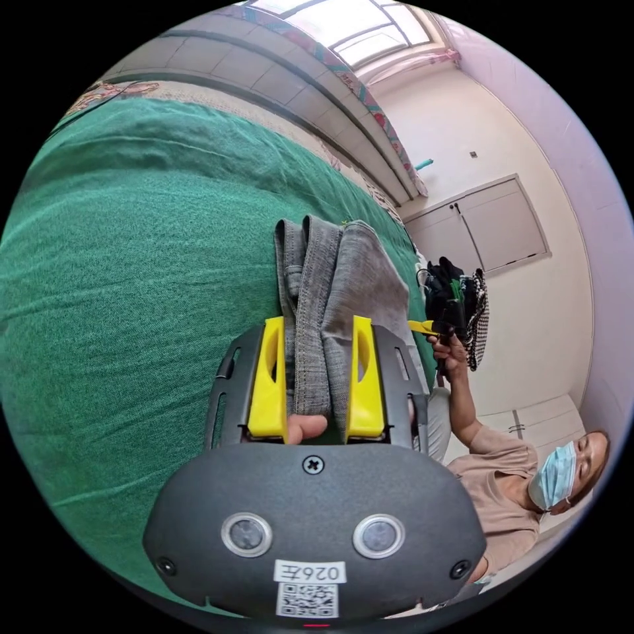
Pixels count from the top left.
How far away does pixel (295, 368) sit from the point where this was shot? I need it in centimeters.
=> About 16 cm
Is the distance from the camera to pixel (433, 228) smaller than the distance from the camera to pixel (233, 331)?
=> No
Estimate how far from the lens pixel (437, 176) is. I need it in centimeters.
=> About 184 cm
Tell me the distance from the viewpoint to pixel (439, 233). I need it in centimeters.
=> About 209 cm
